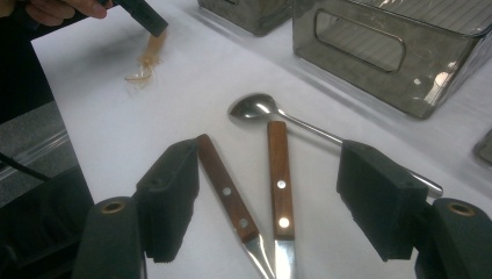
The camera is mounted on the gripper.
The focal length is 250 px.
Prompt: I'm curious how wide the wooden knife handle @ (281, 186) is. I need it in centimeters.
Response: 1.3 cm

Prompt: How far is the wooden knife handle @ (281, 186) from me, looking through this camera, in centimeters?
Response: 17.9 cm

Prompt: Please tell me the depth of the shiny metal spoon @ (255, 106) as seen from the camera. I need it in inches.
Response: 9.1 in

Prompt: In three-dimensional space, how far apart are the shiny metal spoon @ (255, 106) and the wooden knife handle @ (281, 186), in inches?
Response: 3.3 in

